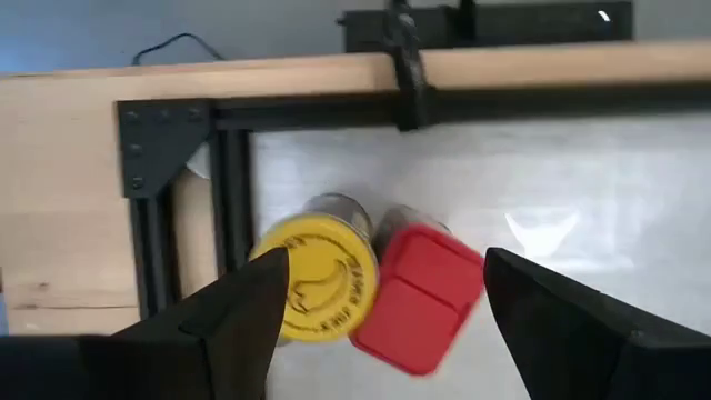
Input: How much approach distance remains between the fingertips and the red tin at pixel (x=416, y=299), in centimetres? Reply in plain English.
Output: The forward offset of the red tin at pixel (x=416, y=299) from the gripper's fingertips along the gripper's pointing direction is 4.4 cm.
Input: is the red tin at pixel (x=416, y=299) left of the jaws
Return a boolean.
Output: false
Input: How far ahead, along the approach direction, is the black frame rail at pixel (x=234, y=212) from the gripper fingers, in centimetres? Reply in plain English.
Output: The along-axis distance from the fingertips to the black frame rail at pixel (x=234, y=212) works out to 12.2 cm.
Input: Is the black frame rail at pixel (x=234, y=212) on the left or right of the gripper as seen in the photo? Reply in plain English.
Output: In this image, the black frame rail at pixel (x=234, y=212) sits on the gripper's left.
